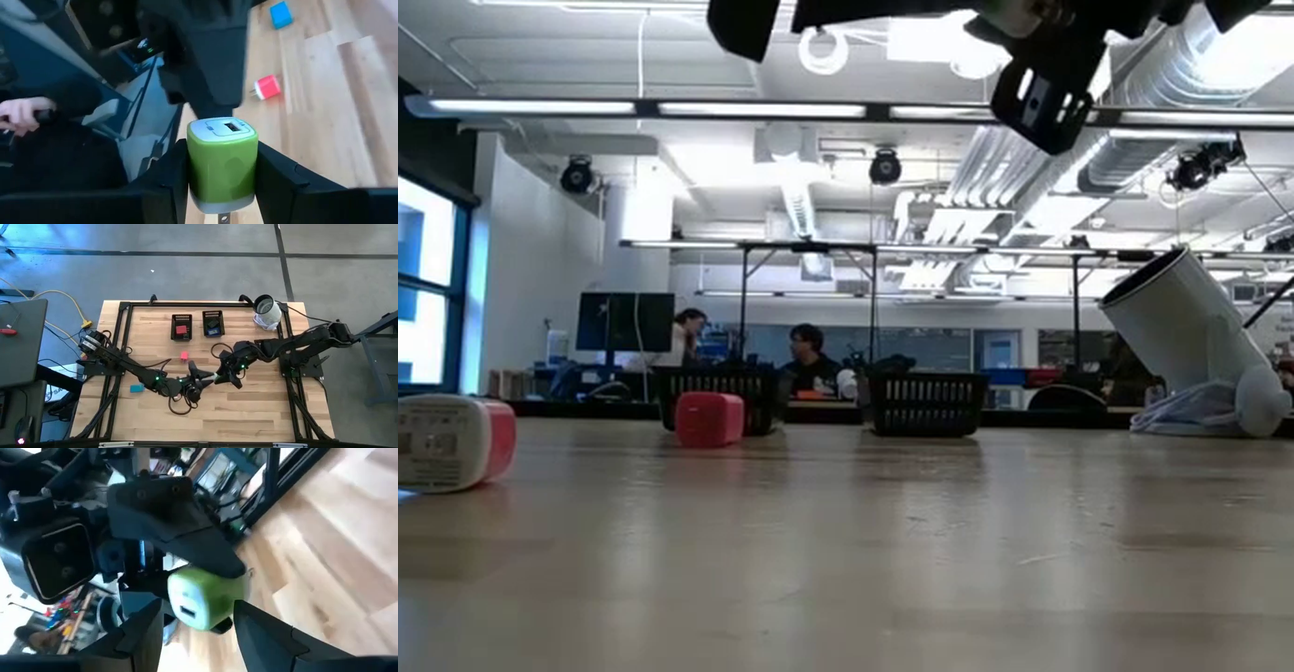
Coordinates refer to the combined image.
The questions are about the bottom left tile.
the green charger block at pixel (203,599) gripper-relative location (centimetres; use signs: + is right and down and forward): (-0.1, -0.7, -0.2)
